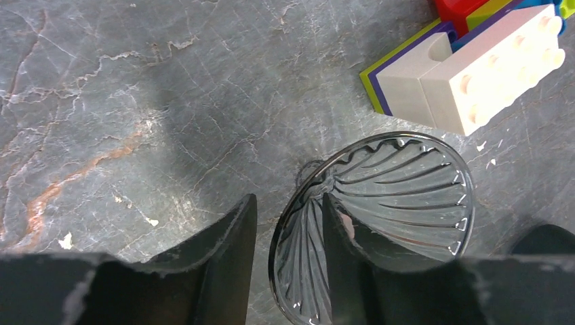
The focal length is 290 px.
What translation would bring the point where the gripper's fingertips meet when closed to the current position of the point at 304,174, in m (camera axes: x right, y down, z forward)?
(0.010, -0.011, 0.058)

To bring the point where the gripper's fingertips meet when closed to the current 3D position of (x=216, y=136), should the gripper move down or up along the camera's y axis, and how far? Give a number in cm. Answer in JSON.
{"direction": "up", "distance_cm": 3.5}

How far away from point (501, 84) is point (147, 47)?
0.178 m

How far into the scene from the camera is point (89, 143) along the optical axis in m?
0.159

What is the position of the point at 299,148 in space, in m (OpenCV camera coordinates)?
(0.005, -0.010, 0.200)

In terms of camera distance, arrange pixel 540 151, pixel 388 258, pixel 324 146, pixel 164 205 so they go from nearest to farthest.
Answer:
pixel 388 258
pixel 164 205
pixel 324 146
pixel 540 151

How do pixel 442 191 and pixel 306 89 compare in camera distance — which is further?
pixel 306 89

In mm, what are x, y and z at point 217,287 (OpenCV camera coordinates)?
(-17, 29, 67)

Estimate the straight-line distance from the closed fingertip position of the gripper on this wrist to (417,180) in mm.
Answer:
68

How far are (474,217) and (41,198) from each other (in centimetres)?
34.0

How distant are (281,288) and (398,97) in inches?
4.85

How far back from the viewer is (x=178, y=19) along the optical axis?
0.155 metres

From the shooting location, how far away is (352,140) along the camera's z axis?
21.2cm

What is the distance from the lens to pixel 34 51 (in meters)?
0.140

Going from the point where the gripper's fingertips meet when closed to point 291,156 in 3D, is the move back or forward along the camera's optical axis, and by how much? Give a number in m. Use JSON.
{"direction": "forward", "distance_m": 0.051}

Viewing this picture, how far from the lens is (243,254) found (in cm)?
10.1

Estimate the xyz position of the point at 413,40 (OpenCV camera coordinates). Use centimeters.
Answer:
(7.9, -8.0, 19.0)

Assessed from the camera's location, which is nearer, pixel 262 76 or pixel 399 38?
pixel 262 76

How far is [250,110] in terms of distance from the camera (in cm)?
18.2

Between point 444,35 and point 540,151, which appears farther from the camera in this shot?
point 540,151

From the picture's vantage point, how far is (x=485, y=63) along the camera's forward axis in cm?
13.1

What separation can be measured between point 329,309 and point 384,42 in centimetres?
16.8

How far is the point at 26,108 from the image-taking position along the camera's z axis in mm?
146

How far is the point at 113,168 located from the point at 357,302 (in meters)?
0.157

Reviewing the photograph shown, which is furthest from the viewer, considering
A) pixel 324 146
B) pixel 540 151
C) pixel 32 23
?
pixel 540 151

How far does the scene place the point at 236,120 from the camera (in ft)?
0.594

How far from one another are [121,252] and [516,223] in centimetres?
36.6
